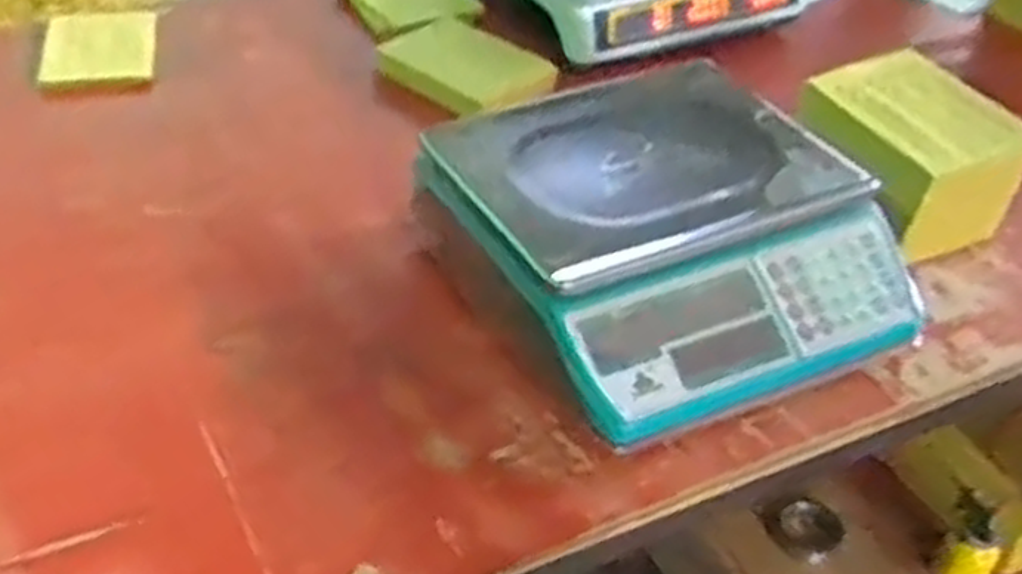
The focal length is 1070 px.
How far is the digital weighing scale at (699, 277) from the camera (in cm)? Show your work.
Edges: (474, 306), (867, 171)
Physical size ≈ 33.2 cm
Size in pixels = √((867 − 474)² + (306 − 171)²) = 416 px
Distance = focal length × physical size ÷ size in pixels = 1070 × 33.2 ÷ 416 = 85.4 cm
